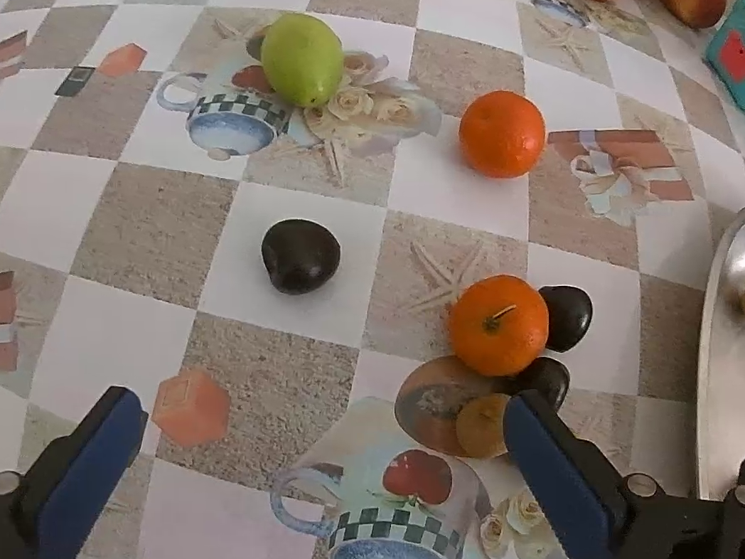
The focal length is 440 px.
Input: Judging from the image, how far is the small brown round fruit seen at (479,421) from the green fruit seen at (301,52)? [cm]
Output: 16.7 cm
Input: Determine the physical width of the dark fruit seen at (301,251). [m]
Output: 0.028 m
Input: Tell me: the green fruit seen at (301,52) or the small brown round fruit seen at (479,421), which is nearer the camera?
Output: The small brown round fruit
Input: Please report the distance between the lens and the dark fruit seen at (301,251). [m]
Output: 0.157 m
